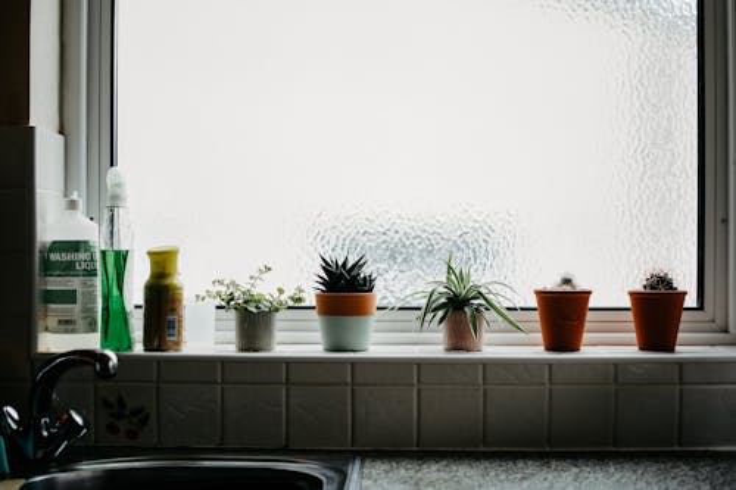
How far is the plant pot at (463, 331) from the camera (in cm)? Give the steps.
Opposite edges: (442, 330), (483, 330)
Actual span ≈ 7.8 cm
Span in pixels = 483 - 442 = 41 px
Focal length ≈ 770 px
Depth = focal length × actual span / span in pixels = 770 × 7.8 / 41 = 146.5 cm
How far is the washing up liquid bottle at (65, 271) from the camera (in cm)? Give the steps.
Opposite edges: (69, 195), (68, 350)
Actual span ≈ 28.4 cm
Span in pixels = √((69 - 68)² + (350 - 195)²) = 155 px
Depth = focal length × actual span / span in pixels = 770 × 28.4 / 155 = 141.1 cm
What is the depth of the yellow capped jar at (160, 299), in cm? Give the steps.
Opposite edges: (163, 247), (163, 352)
Actual span ≈ 19.4 cm
Span in pixels = 352 - 247 = 105 px
Depth = focal length × actual span / span in pixels = 770 × 19.4 / 105 = 142.3 cm
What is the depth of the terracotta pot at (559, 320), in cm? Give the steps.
Opposite edges: (563, 290), (563, 352)
Actual span ≈ 11.7 cm
Span in pixels = 352 - 290 = 62 px
Depth = focal length × actual span / span in pixels = 770 × 11.7 / 62 = 145.3 cm
